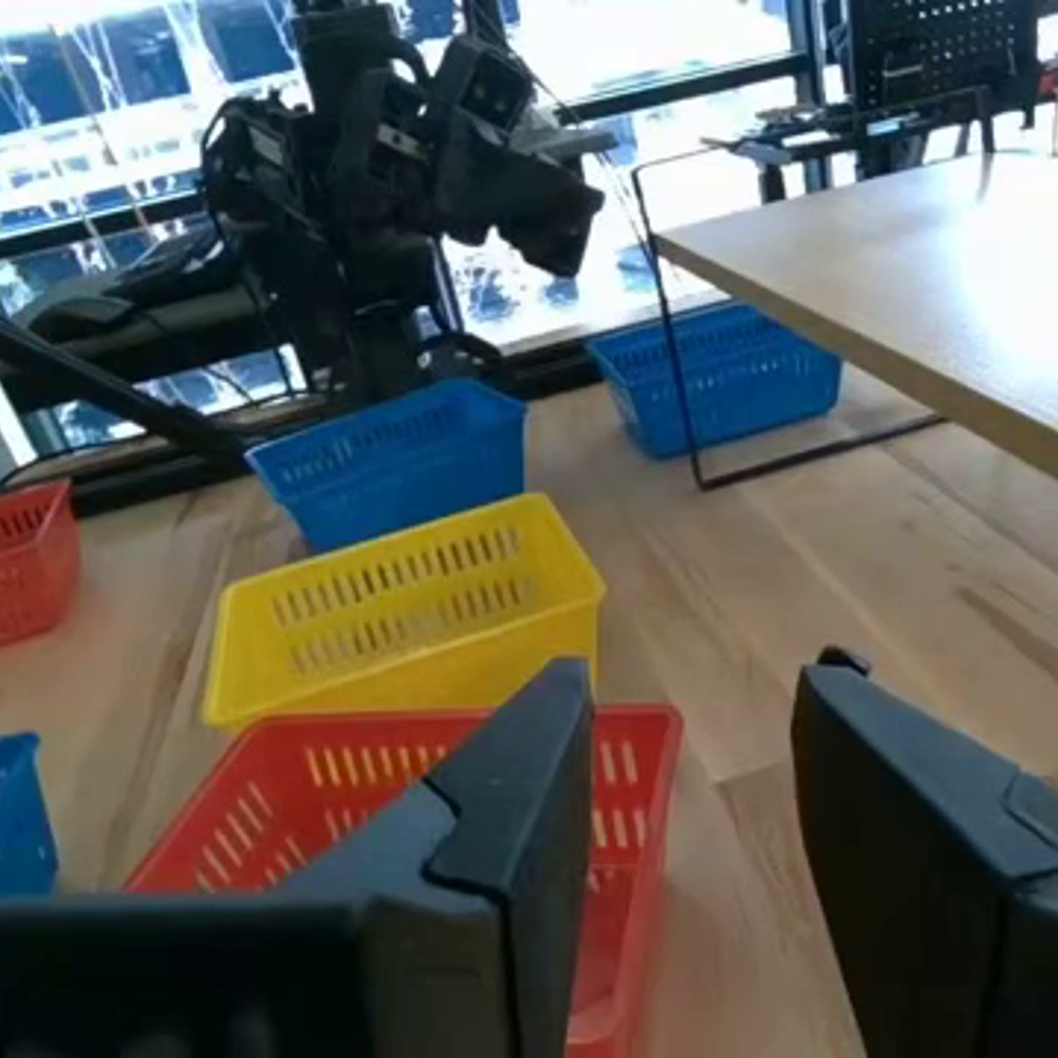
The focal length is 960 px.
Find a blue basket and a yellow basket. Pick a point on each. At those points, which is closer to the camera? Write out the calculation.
Blue basket: at (418, 459), depth ≈ 55.5 cm
Yellow basket: at (424, 618), depth ≈ 45.6 cm
Comparison: 45.6 < 55.5
Answer: yellow basket
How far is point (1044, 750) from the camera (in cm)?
32.3
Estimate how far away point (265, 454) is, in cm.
57.4
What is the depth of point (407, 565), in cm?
44.5
